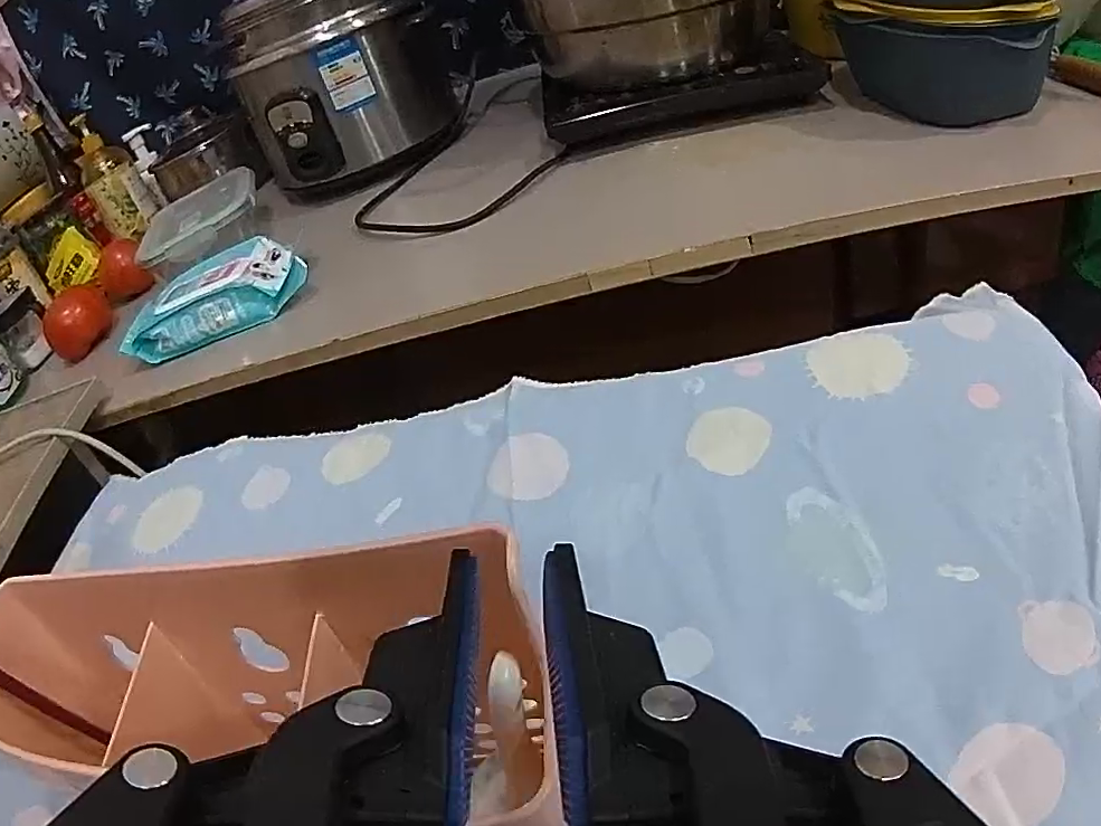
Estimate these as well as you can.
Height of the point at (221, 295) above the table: 5.0 centimeters
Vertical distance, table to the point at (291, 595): 12.6 centimeters
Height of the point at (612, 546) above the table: 0.0 centimeters
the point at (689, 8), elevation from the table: 14.3 centimeters
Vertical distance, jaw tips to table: 15.2 centimeters
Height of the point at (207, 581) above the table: 13.5 centimeters
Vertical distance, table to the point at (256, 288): 4.4 centimeters
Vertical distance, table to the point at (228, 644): 10.6 centimeters
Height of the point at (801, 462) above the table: 0.0 centimeters
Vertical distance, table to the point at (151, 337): 4.0 centimeters
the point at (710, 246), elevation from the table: 2.1 centimeters
